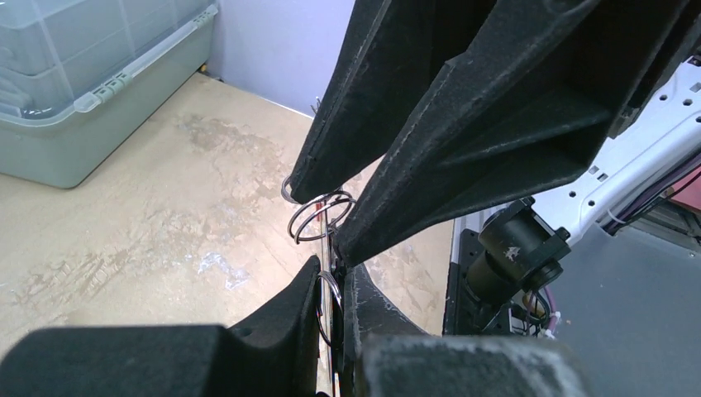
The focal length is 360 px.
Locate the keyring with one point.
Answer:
[336, 291]

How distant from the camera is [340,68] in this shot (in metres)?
0.098

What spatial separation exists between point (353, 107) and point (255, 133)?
1.701 feet

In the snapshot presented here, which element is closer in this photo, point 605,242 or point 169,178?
point 169,178

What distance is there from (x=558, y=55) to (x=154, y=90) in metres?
0.558

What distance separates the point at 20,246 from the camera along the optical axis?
35.7 cm

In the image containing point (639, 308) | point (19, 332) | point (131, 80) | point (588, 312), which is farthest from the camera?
point (639, 308)

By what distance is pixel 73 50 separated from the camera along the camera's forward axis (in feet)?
1.136

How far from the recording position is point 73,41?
34.4cm

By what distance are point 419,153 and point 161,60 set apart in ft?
1.746

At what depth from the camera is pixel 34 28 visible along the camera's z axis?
0.996 ft

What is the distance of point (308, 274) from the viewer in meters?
0.118

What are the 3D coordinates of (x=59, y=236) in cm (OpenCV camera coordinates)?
(-31.7, 3.7, 37.5)

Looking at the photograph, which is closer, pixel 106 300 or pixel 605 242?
pixel 106 300

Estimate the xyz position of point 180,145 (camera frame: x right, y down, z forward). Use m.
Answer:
(-0.256, -0.081, 0.516)

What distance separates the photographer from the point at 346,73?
0.096m

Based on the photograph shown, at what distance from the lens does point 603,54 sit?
0.273ft

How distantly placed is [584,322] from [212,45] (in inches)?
30.62
